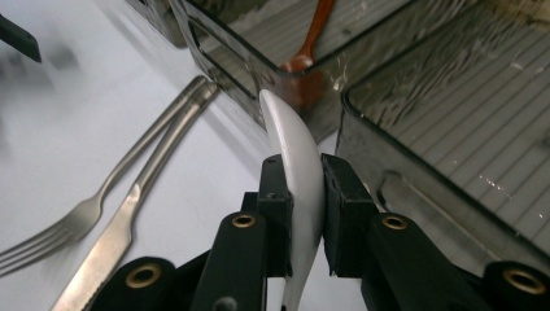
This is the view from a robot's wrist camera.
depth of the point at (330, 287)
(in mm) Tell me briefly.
Maybe 154mm.
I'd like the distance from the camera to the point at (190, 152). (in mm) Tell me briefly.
Its depth is about 212mm.
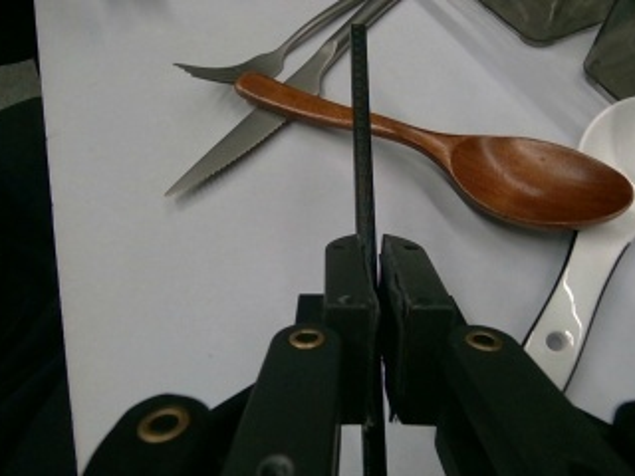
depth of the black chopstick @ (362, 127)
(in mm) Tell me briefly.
Maybe 124mm.
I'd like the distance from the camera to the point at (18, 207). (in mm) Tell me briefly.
Its depth is about 300mm.
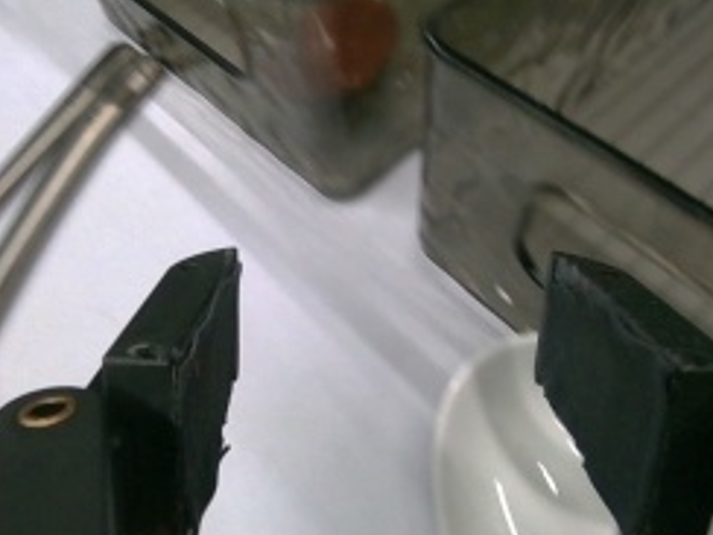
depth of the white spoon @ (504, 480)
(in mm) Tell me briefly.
Maybe 152mm.
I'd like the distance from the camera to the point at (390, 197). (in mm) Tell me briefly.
Its depth is about 200mm.
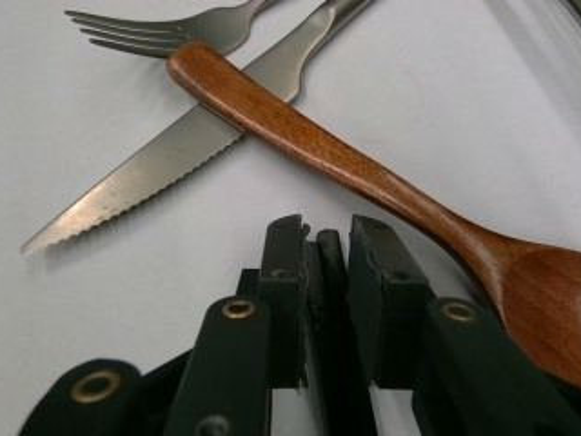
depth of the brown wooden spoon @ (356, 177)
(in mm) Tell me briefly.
Maybe 109mm.
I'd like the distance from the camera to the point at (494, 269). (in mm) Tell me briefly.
Its depth is about 97mm.
